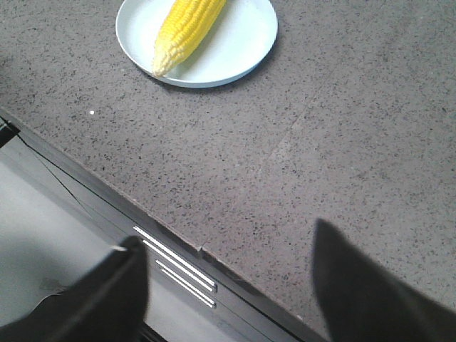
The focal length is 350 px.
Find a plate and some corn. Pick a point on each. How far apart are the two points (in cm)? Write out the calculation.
Plate: pixel (239, 39), depth: about 42.0 cm
Corn: pixel (187, 24), depth: about 36.7 cm
Offset across the image: about 5.6 cm
Depth offset = 42.0 - 36.7 = 5.3 cm
Straight-line distance = sqrt(offset across the image^2 + depth offset^2) = sqrt(5.6^2 + 5.3^2) = 7.7 cm
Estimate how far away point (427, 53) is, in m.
0.424
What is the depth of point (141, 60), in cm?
39.1
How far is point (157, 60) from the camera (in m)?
0.352
